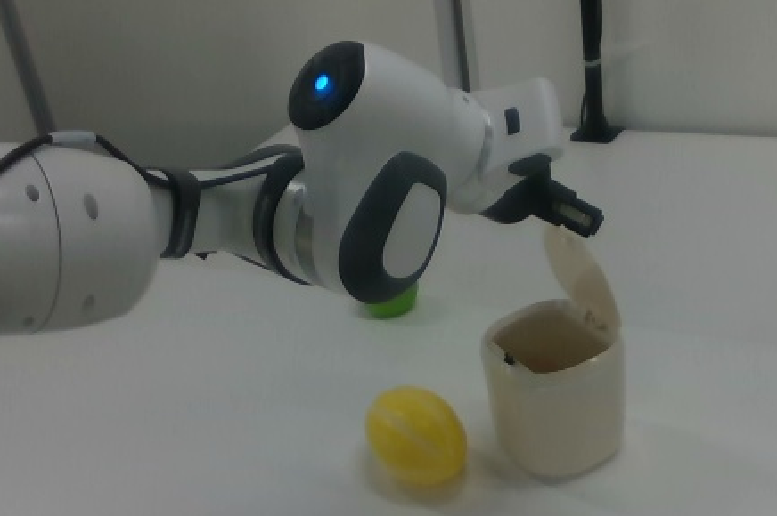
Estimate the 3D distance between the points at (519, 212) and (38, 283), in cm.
42.6
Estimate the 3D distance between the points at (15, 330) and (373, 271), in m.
0.252
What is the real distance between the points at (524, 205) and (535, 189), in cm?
1.6
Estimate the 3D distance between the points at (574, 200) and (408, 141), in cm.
24.1
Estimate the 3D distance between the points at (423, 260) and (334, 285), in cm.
6.7
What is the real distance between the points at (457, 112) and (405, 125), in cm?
5.9
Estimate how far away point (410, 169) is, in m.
0.759
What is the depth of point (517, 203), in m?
0.881
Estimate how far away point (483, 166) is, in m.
0.820
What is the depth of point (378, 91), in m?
0.732
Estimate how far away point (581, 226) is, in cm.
91.2
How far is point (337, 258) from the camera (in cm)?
75.8
